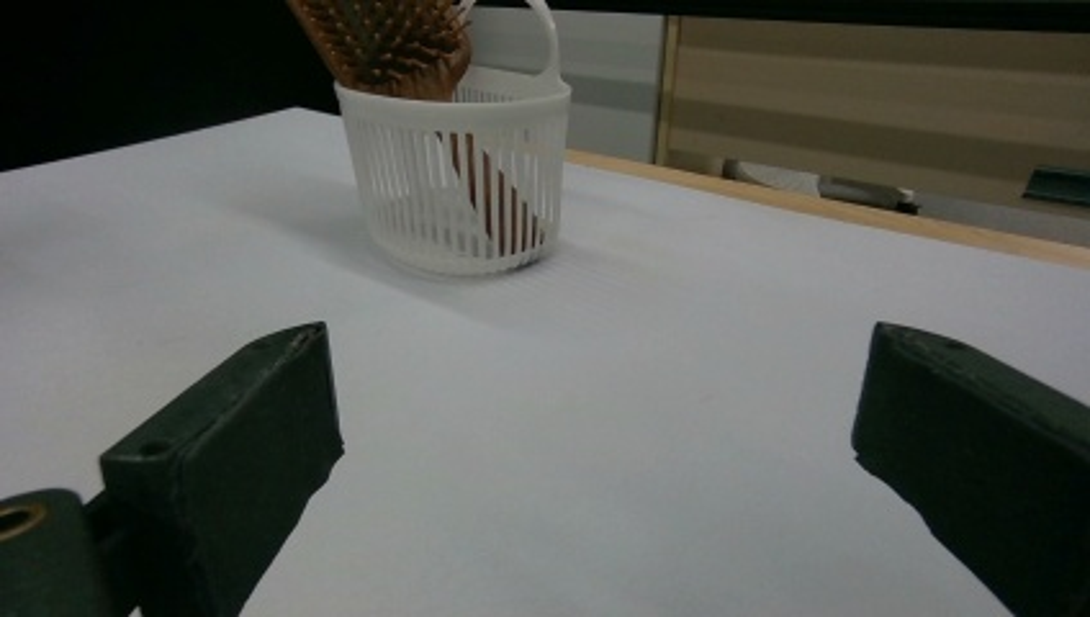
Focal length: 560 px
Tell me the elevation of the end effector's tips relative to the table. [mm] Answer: 88 mm
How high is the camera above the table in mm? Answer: 155 mm
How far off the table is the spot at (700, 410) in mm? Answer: 0 mm
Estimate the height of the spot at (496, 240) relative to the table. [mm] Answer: 26 mm
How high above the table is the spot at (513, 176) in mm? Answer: 61 mm
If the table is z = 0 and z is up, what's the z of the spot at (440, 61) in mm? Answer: 107 mm
